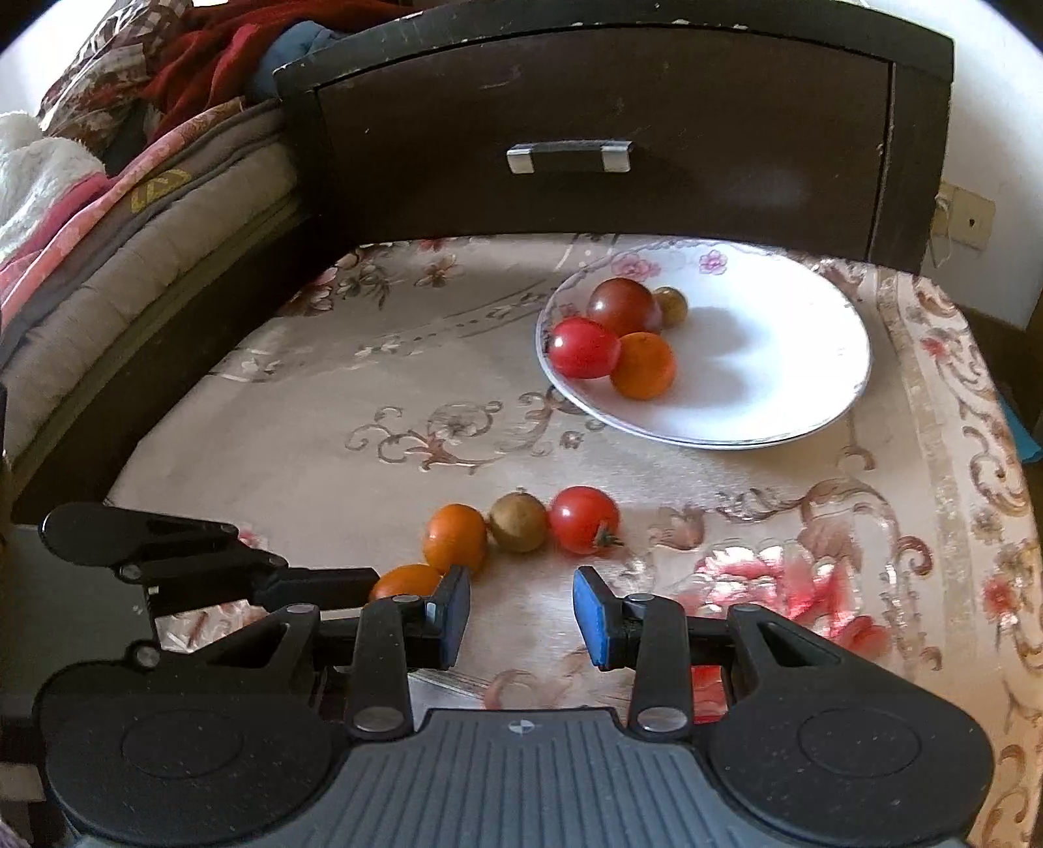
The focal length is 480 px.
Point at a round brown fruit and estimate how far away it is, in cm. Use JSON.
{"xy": [515, 516], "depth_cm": 20.3}
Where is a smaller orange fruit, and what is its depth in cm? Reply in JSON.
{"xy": [646, 369], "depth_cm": 22.9}
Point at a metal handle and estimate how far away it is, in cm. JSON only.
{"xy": [581, 157], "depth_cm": 29.2}
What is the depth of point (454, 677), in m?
0.182
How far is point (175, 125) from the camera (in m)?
0.292
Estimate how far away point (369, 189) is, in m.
0.386
